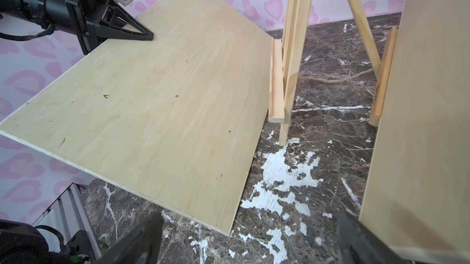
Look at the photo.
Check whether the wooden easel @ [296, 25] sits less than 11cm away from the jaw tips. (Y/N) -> N
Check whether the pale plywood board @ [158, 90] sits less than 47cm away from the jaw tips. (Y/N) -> Y
